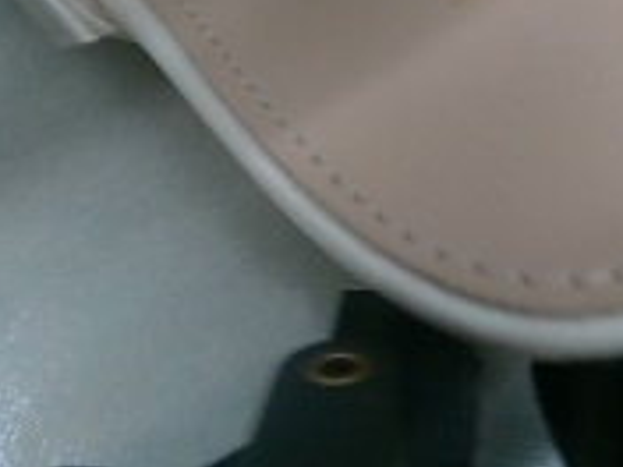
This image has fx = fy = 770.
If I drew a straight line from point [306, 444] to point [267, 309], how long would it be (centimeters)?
It's about 4.9cm.
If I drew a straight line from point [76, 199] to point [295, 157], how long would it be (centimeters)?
It's about 5.6cm.
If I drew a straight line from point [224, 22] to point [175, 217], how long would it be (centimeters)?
It's about 3.8cm.
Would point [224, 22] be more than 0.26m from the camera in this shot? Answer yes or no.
no
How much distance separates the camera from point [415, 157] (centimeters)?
Roughly 8.8cm from the viewpoint.
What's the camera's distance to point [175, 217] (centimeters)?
Looks like 13.4cm.
